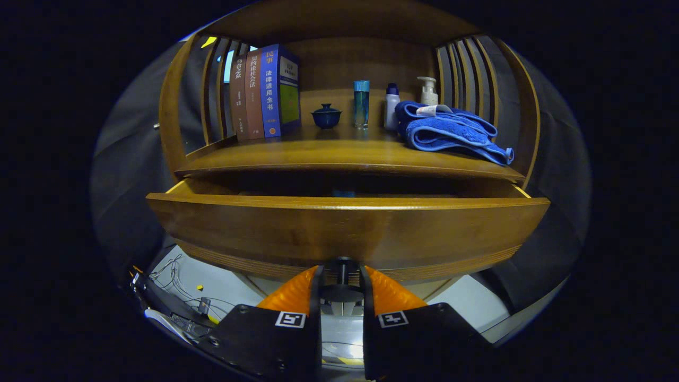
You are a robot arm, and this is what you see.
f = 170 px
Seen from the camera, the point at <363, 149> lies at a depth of 19.6 cm.
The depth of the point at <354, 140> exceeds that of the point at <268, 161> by 7.8 cm.
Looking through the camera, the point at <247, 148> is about 24.0 cm away.
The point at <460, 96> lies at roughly 26.7 cm from the camera.
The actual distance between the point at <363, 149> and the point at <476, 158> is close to 16.8 cm.
